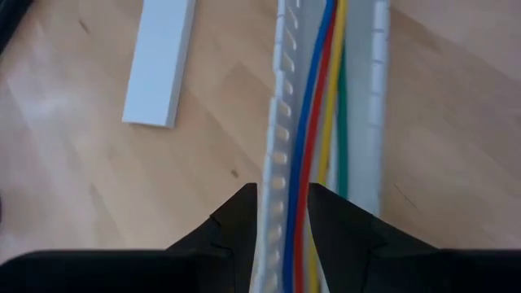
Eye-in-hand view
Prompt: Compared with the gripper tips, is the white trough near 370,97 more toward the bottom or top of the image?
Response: top

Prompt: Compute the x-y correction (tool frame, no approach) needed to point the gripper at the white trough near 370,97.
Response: right: 5.3 centimetres, up: 3.1 centimetres

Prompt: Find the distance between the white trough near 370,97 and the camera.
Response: 15.4 centimetres

